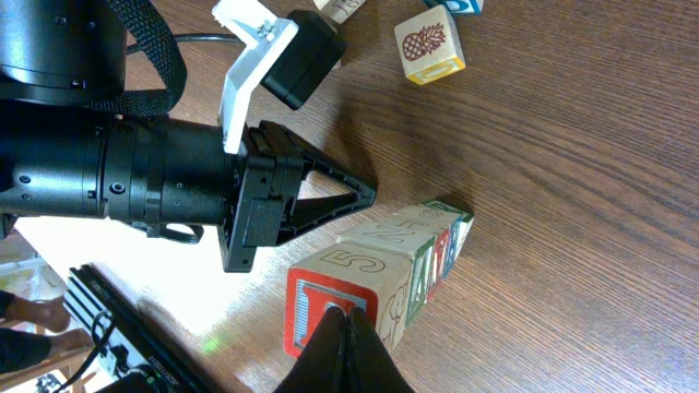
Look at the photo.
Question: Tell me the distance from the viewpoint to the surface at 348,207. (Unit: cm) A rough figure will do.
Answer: 24 cm.

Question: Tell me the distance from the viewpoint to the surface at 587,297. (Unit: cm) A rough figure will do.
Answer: 20 cm.

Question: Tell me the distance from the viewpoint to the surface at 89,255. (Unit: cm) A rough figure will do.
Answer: 45 cm.

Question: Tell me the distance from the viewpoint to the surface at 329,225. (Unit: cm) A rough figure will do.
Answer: 28 cm.

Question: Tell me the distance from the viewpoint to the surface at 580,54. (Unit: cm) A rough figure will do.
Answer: 19 cm.

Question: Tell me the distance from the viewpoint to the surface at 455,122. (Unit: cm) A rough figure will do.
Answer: 22 cm.

